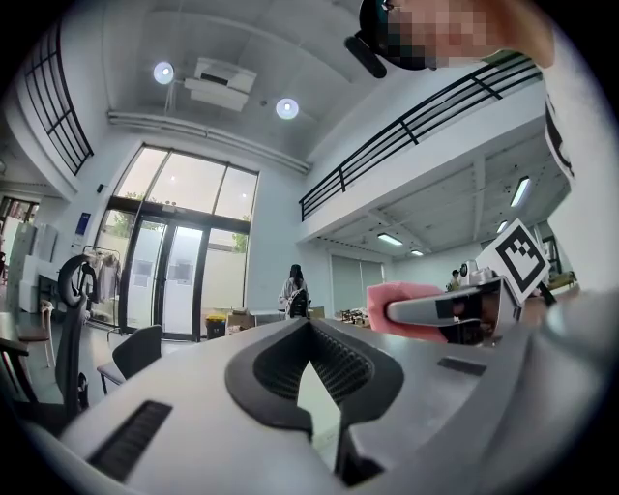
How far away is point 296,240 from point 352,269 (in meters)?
2.46

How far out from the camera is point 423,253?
17.181 ft

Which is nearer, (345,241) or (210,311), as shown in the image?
(210,311)

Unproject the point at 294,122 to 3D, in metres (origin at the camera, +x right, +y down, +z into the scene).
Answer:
(-0.421, -3.825, 3.659)

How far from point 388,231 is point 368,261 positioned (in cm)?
227.2

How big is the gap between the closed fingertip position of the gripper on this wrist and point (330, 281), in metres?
4.32

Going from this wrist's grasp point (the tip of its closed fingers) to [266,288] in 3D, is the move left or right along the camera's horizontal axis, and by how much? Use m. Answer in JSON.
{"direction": "left", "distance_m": 0.955}

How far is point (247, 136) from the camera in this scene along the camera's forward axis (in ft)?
11.61

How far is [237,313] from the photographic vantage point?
7.818 ft

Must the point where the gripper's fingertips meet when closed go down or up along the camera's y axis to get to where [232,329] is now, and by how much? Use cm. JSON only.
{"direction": "down", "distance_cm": 130.3}

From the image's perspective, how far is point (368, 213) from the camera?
8.356ft

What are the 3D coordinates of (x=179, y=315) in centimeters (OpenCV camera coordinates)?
(-258.2, 138.1, 220.1)

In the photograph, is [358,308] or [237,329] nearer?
[237,329]

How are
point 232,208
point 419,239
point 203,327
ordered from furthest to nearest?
1. point 419,239
2. point 232,208
3. point 203,327

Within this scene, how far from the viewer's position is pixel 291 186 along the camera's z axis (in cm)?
433.4

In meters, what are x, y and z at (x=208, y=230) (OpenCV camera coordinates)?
(-2.280, -0.376, 2.952)

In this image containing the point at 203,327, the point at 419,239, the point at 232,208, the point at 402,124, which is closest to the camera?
the point at 402,124

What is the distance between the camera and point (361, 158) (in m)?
2.69

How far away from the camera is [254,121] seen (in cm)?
348.9

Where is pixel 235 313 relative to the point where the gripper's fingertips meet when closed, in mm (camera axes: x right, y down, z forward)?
(-1333, 1165, 2257)

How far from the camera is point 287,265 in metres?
3.61

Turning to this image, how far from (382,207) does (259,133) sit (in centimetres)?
426.9

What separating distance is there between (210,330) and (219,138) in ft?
14.82

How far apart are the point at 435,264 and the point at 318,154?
6244 millimetres

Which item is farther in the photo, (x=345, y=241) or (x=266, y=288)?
(x=345, y=241)

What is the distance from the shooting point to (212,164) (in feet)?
10.98

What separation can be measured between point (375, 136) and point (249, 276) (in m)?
3.87
